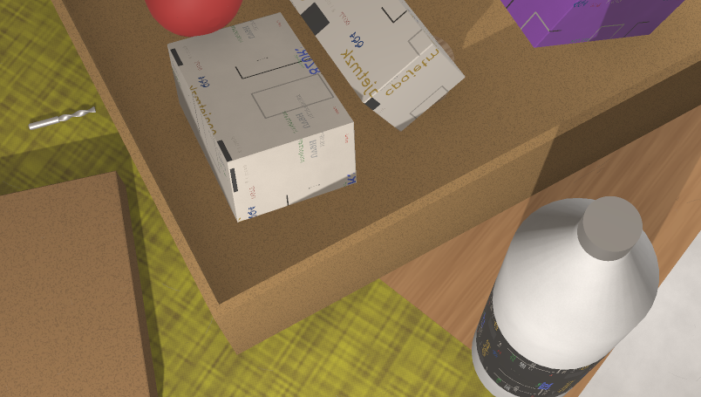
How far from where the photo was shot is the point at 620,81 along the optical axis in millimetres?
875

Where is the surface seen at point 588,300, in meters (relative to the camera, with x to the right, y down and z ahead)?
(0.130, 0.056, 0.539)

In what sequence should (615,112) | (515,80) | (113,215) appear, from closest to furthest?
(615,112), (113,215), (515,80)

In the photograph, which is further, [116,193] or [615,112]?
[116,193]

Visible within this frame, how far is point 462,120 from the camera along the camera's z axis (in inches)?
34.08

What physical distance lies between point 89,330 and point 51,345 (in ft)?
0.100

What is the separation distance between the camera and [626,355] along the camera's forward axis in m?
1.406

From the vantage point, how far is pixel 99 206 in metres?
0.811

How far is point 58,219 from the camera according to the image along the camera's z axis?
2.651 ft

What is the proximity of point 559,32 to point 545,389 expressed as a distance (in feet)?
0.908

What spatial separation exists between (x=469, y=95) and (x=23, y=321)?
419mm

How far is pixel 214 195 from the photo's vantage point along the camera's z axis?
847 millimetres

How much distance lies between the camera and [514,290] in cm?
57.1

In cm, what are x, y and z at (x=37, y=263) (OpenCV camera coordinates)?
(-25.1, 5.2, 79.5)

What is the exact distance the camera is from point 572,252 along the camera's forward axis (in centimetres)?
52.8

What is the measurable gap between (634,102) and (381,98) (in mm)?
193

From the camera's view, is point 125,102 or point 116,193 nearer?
point 116,193

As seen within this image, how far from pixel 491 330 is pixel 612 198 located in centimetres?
19.1

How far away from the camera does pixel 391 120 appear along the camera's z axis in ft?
2.640

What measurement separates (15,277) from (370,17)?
35.1 centimetres

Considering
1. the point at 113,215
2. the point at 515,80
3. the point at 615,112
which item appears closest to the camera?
the point at 615,112

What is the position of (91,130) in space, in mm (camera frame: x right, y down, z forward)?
(-229, -60, 876)
